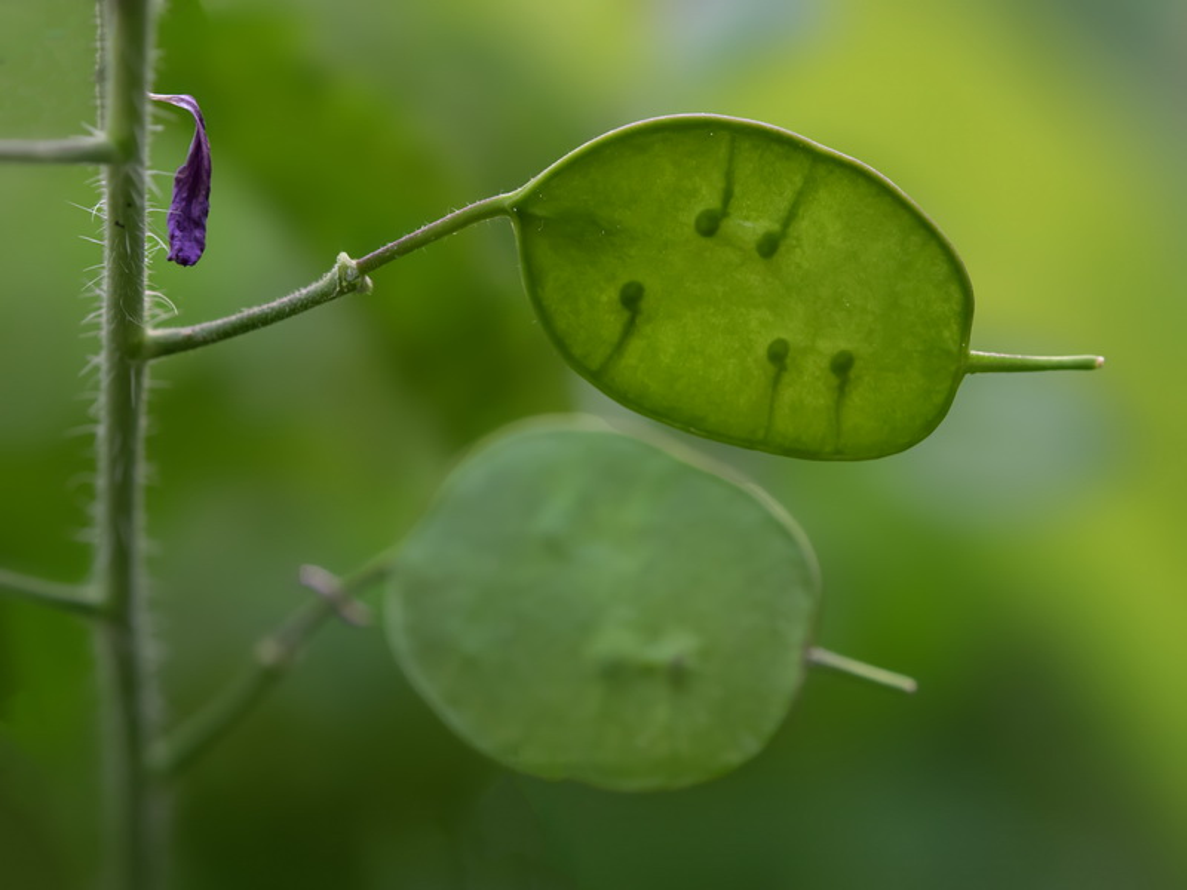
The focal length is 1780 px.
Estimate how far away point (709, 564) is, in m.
0.178
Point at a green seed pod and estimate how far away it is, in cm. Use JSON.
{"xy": [751, 288], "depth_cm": 14.8}
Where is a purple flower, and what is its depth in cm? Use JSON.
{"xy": [190, 190], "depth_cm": 14.7}
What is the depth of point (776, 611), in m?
0.174
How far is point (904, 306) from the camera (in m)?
0.145
